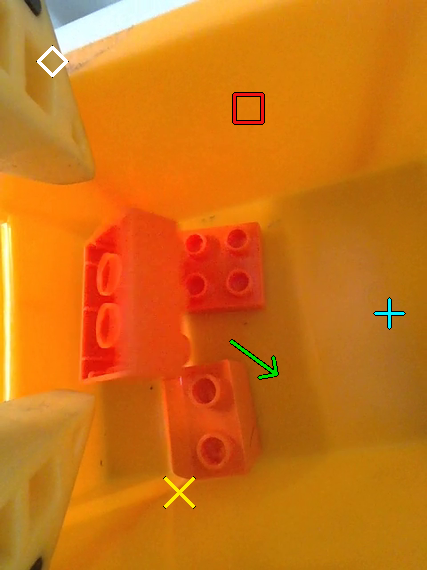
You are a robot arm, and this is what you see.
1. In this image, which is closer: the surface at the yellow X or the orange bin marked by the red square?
the orange bin marked by the red square
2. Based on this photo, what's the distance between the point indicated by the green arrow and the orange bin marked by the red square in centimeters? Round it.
approx. 9 centimetres
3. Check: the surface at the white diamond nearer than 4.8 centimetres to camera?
no
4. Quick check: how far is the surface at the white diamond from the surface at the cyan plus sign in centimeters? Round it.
approx. 12 centimetres
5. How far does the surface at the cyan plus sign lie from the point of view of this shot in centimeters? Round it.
approx. 12 centimetres
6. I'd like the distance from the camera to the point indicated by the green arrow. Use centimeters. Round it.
approx. 13 centimetres
